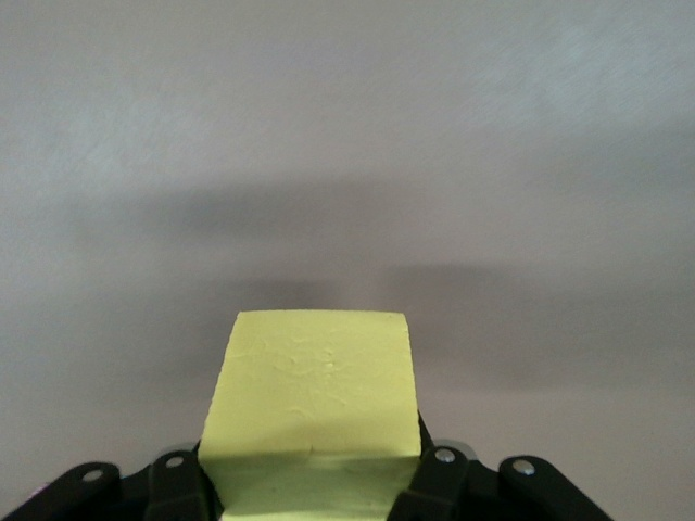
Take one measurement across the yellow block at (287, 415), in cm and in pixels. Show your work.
Physical size ≈ 5.8 cm
Opposite edges: (209, 415), (416, 415)
Size in the image = 416 - 209 = 207 px
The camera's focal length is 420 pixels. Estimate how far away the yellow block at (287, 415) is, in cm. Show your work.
Depth = focal length × physical size / size in the image = 420 × 5.8 / 207 = 11.8 cm
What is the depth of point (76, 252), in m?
0.269
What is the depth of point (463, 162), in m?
0.223
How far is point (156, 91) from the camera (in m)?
0.235
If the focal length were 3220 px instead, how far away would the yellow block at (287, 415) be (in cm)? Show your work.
Depth = focal length × physical size / size in the image = 3220 × 5.8 / 207 = 90.2 cm
